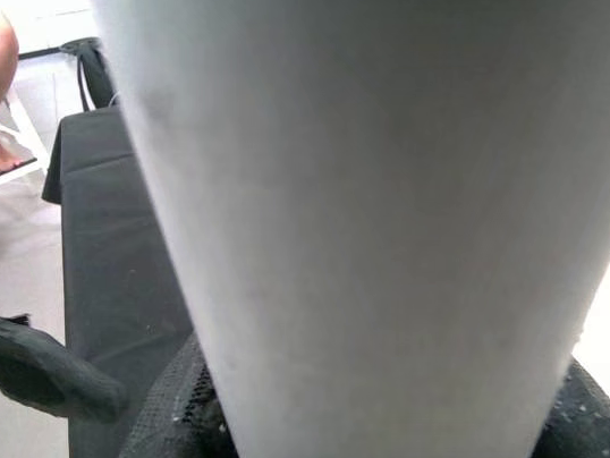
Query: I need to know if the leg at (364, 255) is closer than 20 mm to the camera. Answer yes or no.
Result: No.
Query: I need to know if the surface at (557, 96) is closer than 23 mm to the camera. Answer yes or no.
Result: No.
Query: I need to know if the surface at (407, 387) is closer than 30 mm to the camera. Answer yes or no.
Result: No.
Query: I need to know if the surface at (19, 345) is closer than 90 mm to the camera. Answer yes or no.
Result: No.
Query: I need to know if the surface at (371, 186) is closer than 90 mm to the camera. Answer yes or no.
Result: Yes.
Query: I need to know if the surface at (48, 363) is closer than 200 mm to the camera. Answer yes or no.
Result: Yes.
